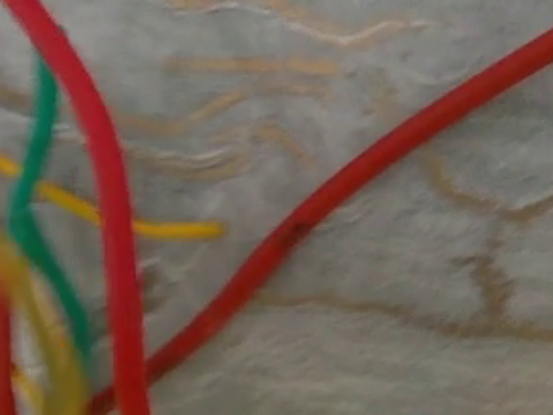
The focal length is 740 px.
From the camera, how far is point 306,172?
0.301 feet

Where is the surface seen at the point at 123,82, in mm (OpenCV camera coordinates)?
(-20, -16, 97)

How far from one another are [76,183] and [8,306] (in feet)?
0.069

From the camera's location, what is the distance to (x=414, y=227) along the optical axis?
89 mm

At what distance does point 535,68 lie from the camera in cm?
8.2

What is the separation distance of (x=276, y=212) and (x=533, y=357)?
0.036m

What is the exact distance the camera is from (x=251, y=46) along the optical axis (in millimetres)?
91

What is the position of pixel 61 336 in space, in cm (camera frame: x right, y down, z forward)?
(-3.0, 1.8, 10.5)

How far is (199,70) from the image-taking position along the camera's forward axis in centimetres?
9.4

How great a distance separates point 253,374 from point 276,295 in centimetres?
1.2

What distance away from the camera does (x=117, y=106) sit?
0.098m

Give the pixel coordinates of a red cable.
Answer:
[123, 366]

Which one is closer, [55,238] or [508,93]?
[508,93]

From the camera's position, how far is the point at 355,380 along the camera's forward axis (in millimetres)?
94

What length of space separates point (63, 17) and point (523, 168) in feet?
0.204

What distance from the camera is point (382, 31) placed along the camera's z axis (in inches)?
3.40
